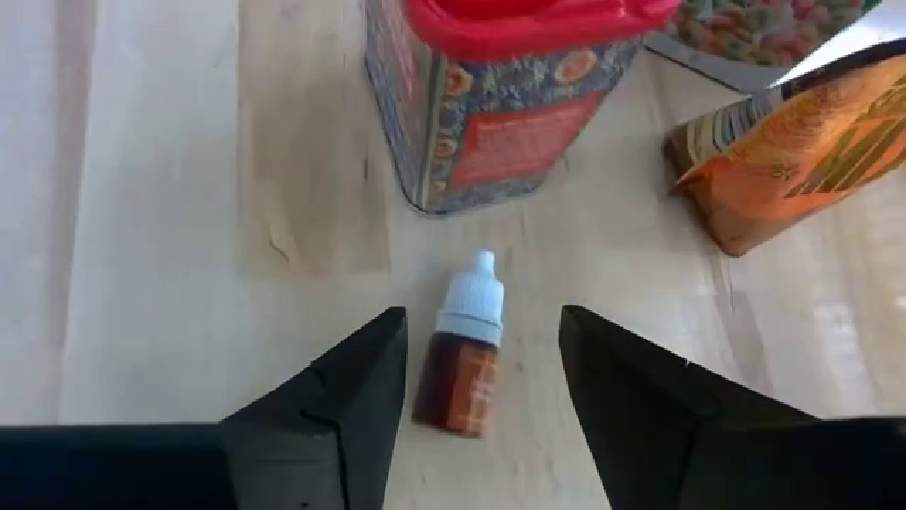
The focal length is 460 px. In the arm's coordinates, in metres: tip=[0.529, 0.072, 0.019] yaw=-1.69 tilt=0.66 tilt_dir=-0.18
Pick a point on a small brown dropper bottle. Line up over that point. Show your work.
Small brown dropper bottle: pixel (460, 371)
Spot straight below the gripper: (491, 335)
Error right in the image ≈ -0.008 m
Error up in the image ≈ -0.008 m
Image right, in the arm's axes = (cos(yaw), sin(yaw)) = (cos(-1.69), sin(-1.69)) = (-0.119, -0.993)
Image up, in the arm's axes = (-sin(yaw), cos(yaw)) = (0.993, -0.119)
Move = error right * image right + error up * image up = -0.008 * (-0.119, -0.993) + (-0.008) * (0.993, -0.119) = (-0.007, 0.009) m
Target = tip + move = (0.529, 0.072) + (-0.007, 0.009) = (0.522, 0.081) m
Length of the move = sqrt((-0.007)^2 + 0.009^2) = 0.011 m
Lined up before moving (within 0.02 m)? 0.011 < 0.02, so yes
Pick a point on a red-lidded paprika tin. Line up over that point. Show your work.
Red-lidded paprika tin: pixel (497, 98)
Spot straight below the gripper: (491, 335)
Error right in the image ≈ -0.004 m
Error up in the image ≈ 0.037 m
Image right, in the arm's axes = (cos(yaw), sin(yaw)) = (cos(-1.69), sin(-1.69)) = (-0.119, -0.993)
Image up, in the arm's axes = (-sin(yaw), cos(yaw)) = (0.993, -0.119)
Move = error right * image right + error up * image up = -0.004 * (-0.119, -0.993) + 0.037 * (0.993, -0.119) = (0.037, 0.000) m
Target = tip + move = (0.529, 0.072) + (0.037, 0.000) = (0.566, 0.072) m
Length of the move = sqrt(0.037^2 + 0.000^2) = 0.037 m
Lined up before moving (within 0.02 m)? 0.037 >= 0.02, so no
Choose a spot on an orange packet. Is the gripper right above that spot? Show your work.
Orange packet: pixel (807, 142)
Spot straight below the gripper: (491, 335)
Error right in the image ≈ 0.064 m
Error up in the image ≈ 0.037 m
Image right, in the arm's axes = (cos(yaw), sin(yaw)) = (cos(-1.69), sin(-1.69)) = (-0.119, -0.993)
Image up, in the arm's axes = (-sin(yaw), cos(yaw)) = (0.993, -0.119)
Move = error right * image right + error up * image up = 0.064 * (-0.119, -0.993) + 0.037 * (0.993, -0.119) = (0.029, -0.068) m
Target = tip + move = (0.529, 0.072) + (0.029, -0.068) = (0.558, 0.004) m
Length of the move = sqrt(0.029^2 + (-0.068)^2) = 0.074 m
Lined up (within 0.02 m)? 0.074 >= 0.02, so no
